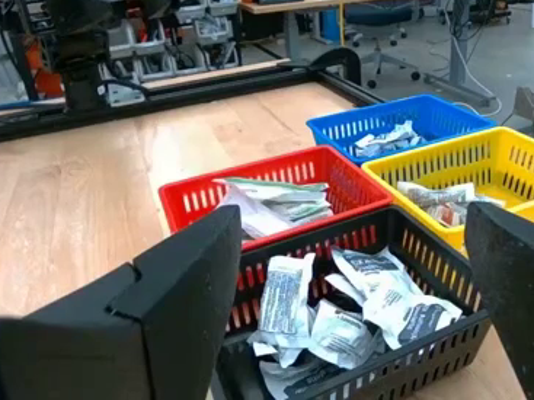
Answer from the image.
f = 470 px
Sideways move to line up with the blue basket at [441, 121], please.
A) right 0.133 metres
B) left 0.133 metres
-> A
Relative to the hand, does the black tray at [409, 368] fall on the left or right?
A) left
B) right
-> B
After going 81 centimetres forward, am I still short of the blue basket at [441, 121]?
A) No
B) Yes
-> A
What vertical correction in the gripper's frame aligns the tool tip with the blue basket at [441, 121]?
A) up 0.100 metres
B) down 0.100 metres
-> B
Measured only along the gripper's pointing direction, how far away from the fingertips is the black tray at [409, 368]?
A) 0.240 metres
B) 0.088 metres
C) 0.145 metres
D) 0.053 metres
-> B
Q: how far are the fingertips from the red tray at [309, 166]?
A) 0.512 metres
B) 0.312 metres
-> B
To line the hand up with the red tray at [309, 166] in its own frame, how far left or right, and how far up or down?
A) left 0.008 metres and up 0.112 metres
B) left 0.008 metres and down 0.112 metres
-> B
